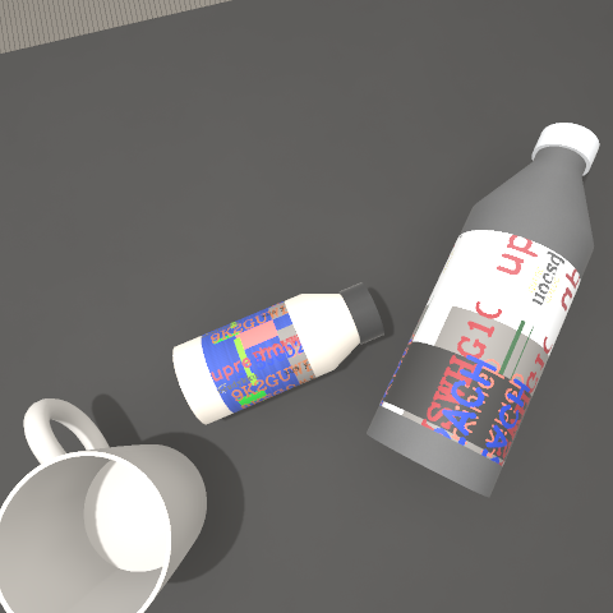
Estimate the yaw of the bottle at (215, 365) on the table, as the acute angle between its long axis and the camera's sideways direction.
23°
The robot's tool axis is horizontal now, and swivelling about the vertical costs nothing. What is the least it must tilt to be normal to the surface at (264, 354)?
82°
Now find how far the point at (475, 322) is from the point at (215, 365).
0.12 meters
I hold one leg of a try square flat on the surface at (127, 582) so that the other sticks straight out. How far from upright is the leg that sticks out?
86°
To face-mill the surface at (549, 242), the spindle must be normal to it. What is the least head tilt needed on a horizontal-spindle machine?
84°
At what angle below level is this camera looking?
79°
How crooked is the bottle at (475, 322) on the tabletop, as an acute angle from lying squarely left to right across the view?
63°
